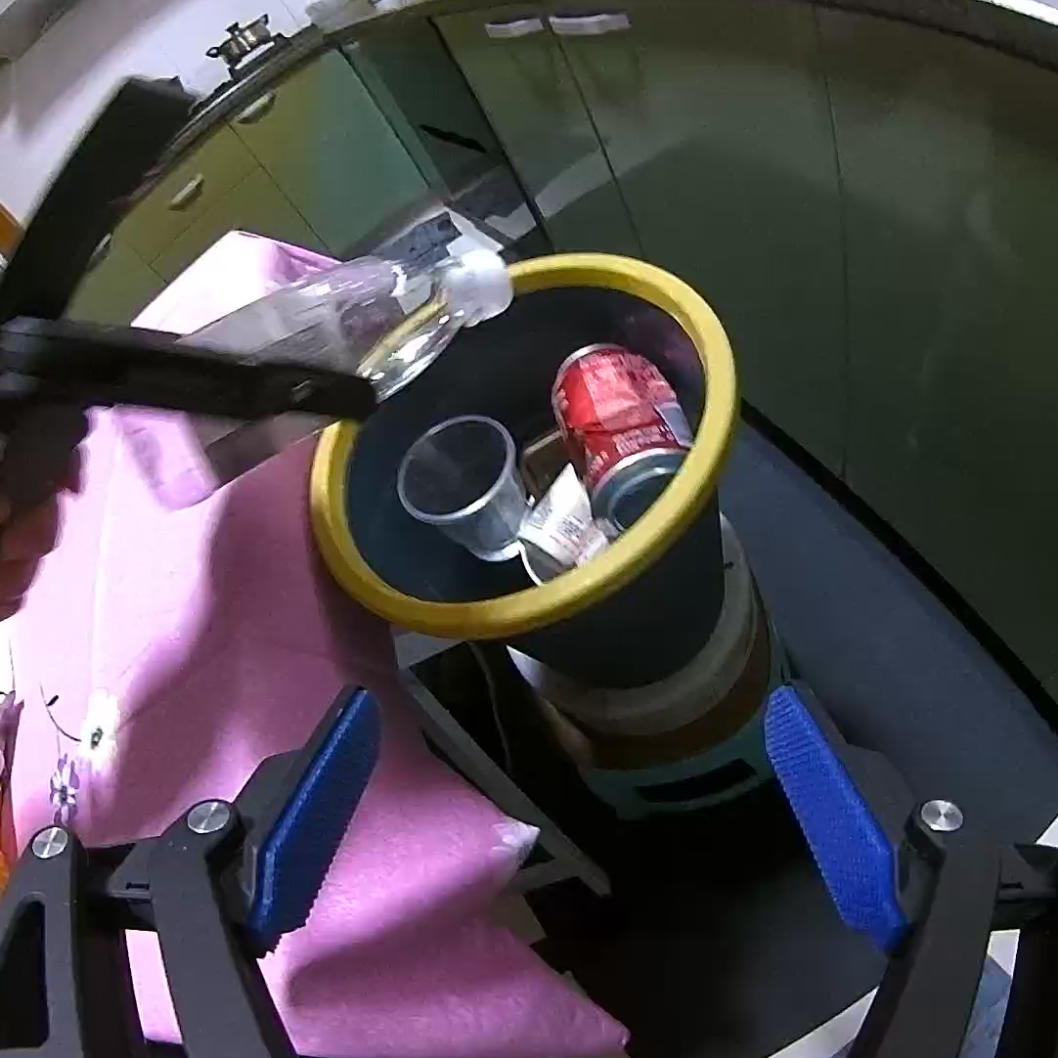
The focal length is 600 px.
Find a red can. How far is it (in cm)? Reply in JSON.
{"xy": [619, 414], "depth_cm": 31.3}
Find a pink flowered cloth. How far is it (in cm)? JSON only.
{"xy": [200, 600], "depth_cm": 24.4}
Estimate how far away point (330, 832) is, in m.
0.084
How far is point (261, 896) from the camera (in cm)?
6.1
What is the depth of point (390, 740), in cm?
26.9
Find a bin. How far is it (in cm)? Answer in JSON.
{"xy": [709, 356], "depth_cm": 26.0}
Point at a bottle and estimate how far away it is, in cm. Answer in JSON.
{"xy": [375, 317], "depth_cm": 20.5}
